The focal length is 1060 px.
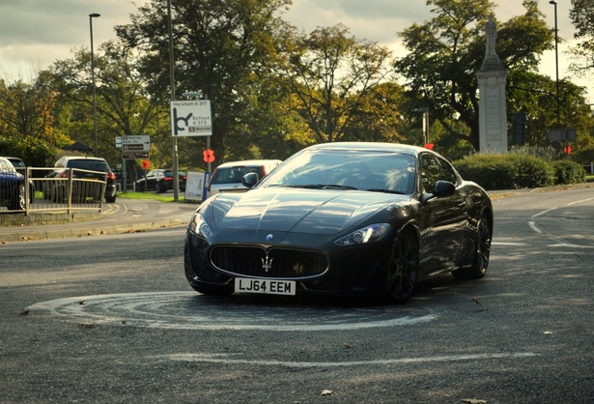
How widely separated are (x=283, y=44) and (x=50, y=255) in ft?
192

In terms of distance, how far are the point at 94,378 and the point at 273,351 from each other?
132 centimetres

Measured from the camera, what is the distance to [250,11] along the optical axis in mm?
70163

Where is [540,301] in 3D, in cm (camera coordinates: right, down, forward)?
(218, 88, 952)

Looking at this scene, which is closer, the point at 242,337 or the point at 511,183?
the point at 242,337

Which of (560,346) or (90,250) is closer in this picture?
(560,346)

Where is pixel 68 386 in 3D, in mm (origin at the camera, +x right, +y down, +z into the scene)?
(-1195, 961, 5560)

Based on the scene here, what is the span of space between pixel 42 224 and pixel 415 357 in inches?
790

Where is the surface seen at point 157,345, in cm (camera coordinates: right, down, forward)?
(-90, 93, 687)

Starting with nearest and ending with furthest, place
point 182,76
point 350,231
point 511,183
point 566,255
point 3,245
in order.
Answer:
point 350,231, point 566,255, point 3,245, point 511,183, point 182,76

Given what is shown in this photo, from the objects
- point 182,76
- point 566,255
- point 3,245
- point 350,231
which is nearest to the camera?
point 350,231

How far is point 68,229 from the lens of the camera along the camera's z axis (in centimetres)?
2281

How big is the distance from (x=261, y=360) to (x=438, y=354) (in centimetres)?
111

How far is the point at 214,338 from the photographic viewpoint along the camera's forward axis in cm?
717

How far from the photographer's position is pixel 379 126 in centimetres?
7556

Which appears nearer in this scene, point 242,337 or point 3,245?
point 242,337

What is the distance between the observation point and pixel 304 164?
10.5 m

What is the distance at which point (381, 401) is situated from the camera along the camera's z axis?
17.0ft

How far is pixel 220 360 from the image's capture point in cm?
631

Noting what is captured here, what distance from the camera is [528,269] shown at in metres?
12.7

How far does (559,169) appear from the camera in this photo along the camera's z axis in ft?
183

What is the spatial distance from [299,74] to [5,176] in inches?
2004

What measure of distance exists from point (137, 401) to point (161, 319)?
9.73 ft
